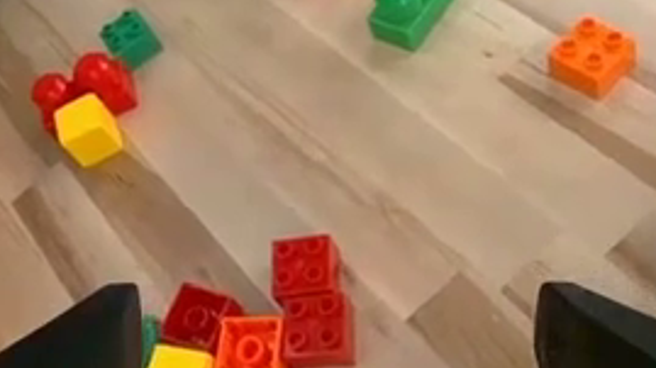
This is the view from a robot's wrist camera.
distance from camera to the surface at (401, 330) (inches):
15.8
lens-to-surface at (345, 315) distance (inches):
15.6
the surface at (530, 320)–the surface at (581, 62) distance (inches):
5.5
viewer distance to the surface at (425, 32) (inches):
19.0
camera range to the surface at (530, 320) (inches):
15.2
